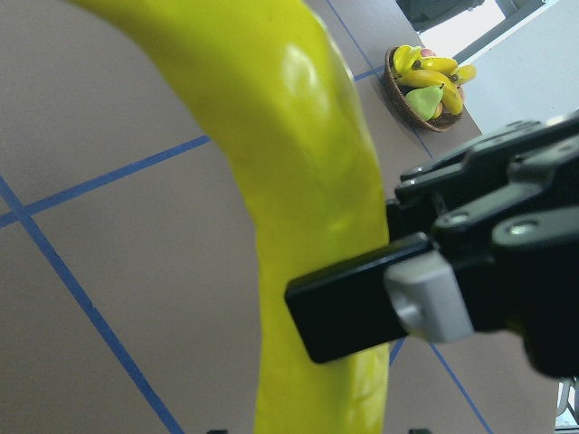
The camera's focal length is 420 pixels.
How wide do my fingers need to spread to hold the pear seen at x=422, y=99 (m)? Close to 0.066m.
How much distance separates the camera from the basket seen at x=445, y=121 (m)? 1.015m.
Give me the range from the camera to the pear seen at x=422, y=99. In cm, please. Maybe 91.8cm.
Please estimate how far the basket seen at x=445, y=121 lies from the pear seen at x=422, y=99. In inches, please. ~5.2in
